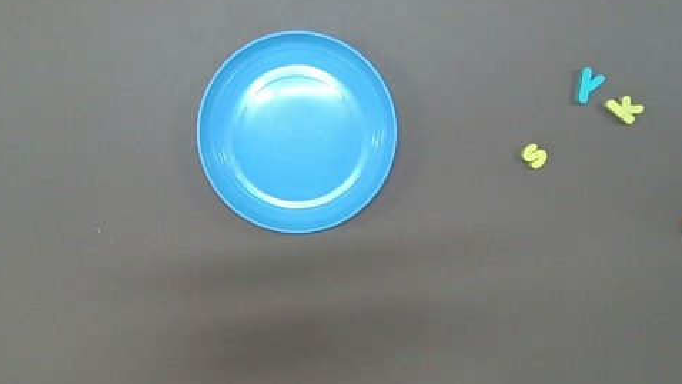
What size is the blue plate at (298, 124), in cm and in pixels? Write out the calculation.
Physical size ≈ 19.7 cm
Edge pixels: (297, 32), (297, 231)
Apparent size = 231 - 32 = 199 px
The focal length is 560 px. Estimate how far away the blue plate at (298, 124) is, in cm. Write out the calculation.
Depth = focal length * physical size / apparent size = 560 * 19.7 / 199 = 55.4 cm
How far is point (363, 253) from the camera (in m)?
0.587
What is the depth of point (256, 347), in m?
0.607
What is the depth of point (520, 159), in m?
0.567
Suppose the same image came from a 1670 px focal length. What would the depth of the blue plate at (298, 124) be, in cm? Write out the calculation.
Depth = focal length * physical size / apparent size = 1670 * 19.7 / 199 = 165.3 cm
